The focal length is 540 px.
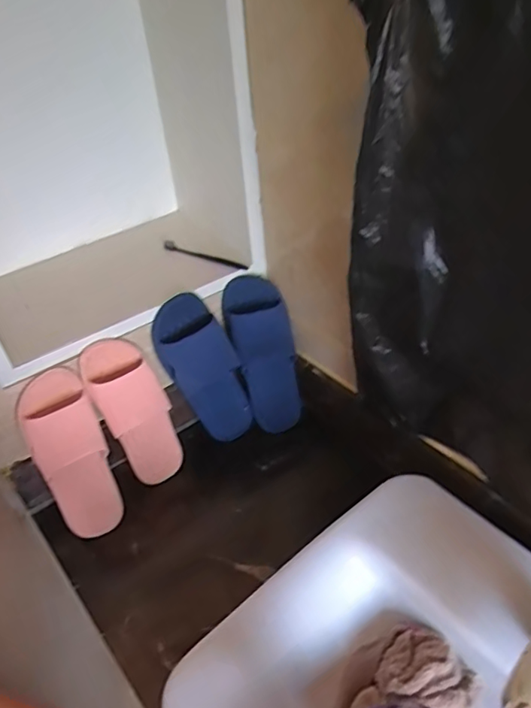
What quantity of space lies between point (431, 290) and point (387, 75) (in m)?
0.22

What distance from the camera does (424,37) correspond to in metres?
0.46

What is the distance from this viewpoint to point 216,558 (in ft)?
2.57

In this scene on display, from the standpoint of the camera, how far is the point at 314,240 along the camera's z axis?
89.5 cm

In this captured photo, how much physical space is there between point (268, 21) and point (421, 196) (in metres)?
0.28

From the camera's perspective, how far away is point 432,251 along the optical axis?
0.57 m

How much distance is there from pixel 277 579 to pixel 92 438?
14.26 inches

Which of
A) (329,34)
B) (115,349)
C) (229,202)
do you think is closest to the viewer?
(329,34)

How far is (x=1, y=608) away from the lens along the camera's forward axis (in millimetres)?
898

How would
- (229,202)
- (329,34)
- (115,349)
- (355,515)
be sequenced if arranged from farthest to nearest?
(229,202)
(115,349)
(355,515)
(329,34)

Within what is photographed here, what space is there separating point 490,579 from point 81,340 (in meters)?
0.62

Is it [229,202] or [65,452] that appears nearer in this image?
[65,452]

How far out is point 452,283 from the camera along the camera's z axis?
0.58 metres

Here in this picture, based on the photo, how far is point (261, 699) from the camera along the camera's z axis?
61.1 cm

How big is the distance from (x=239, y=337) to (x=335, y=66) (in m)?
0.40

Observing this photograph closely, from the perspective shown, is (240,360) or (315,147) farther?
(240,360)

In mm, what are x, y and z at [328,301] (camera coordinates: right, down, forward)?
(110, -92, 952)

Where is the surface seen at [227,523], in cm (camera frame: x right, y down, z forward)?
(-5.9, 26.3, 83.8)

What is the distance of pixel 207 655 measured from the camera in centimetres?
60.7

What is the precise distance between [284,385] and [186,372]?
170 mm

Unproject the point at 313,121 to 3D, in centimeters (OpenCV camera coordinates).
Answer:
(6.5, -31.8, 73.9)

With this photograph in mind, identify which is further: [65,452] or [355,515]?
[65,452]

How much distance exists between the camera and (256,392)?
0.91m
